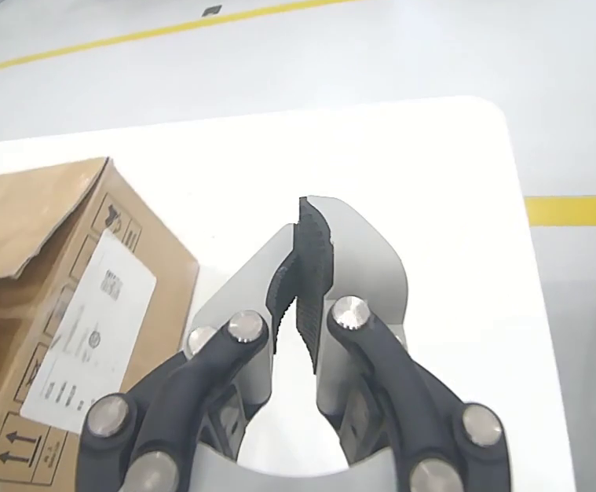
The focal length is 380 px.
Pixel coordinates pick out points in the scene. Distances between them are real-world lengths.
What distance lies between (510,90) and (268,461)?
145.7 cm

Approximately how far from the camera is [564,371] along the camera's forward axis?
0.791m

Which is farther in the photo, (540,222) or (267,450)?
(540,222)

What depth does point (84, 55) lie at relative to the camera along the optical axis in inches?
90.17

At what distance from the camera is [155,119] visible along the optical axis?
1706 millimetres

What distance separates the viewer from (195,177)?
19.50 inches

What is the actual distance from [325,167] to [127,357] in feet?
0.938

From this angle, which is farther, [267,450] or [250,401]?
[267,450]

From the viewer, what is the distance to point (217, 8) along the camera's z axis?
7.260 ft

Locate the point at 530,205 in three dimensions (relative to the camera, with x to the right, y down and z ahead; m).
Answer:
(0.652, -0.112, 1.031)

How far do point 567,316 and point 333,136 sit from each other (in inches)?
29.81

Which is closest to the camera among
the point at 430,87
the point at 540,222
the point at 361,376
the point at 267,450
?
the point at 361,376

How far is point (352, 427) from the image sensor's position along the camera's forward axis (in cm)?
8.9

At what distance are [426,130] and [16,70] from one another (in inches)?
120.20

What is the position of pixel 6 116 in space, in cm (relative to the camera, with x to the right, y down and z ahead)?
(-168.1, -73.8, 209.9)

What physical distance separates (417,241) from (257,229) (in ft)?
0.566

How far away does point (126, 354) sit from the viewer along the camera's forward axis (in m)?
0.306

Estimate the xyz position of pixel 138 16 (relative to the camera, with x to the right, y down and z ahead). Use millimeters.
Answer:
(-1074, -1523, 2416)

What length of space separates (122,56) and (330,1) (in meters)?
1.234

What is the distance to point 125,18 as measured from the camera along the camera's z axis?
2.455 metres

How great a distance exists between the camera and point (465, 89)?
52.80 inches

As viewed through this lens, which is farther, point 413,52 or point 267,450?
point 413,52

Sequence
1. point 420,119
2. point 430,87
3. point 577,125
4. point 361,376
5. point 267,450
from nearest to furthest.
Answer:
point 361,376
point 267,450
point 420,119
point 577,125
point 430,87
